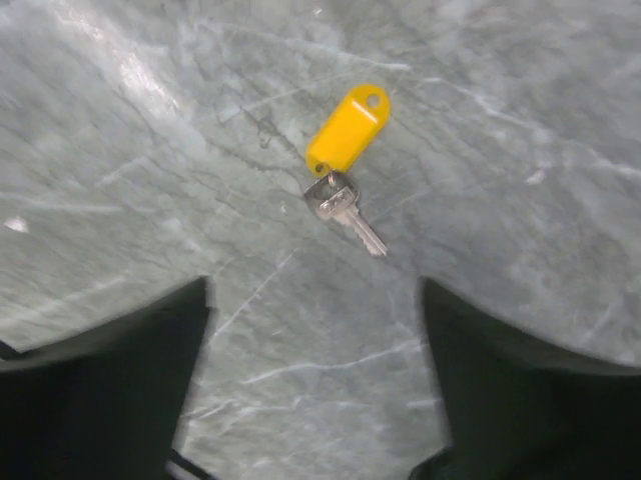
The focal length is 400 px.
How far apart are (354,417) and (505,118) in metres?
0.197

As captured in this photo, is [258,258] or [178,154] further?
[258,258]

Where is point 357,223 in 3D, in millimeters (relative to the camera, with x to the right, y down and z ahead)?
(15, -8, 201)

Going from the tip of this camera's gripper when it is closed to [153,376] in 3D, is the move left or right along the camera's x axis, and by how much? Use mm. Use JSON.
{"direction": "left", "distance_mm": 41}

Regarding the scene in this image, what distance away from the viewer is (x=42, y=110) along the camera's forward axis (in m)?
0.179

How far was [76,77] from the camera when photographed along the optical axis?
17.4 centimetres

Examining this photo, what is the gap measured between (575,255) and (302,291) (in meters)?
0.148

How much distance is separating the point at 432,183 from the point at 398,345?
98mm

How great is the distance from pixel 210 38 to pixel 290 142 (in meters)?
0.055

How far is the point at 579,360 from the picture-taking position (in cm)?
7.5

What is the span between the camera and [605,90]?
0.583 ft

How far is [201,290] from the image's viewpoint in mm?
142

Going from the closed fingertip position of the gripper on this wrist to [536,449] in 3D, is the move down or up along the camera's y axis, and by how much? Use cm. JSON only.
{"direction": "down", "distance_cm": 1.9}

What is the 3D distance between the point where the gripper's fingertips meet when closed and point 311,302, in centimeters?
7.2

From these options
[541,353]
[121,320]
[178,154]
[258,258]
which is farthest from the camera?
[258,258]

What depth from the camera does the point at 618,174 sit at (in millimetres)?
193

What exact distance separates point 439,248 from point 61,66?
19.7 centimetres

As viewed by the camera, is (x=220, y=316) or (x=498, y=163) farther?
(x=220, y=316)

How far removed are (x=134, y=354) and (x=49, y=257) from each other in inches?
6.07

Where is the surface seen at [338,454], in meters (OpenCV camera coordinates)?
(0.007, 0.147, 0.265)

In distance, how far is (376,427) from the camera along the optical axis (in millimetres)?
256

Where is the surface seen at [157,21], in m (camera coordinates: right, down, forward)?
(-0.072, -0.092, 0.166)

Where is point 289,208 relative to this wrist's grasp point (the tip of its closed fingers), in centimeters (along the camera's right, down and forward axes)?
(-1.4, -3.3, 4.9)

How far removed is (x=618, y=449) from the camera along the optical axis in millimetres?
53

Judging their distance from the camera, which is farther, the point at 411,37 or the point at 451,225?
the point at 451,225

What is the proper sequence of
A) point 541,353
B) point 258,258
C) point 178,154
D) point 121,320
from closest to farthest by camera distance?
1. point 541,353
2. point 121,320
3. point 178,154
4. point 258,258

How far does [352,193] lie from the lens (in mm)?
192
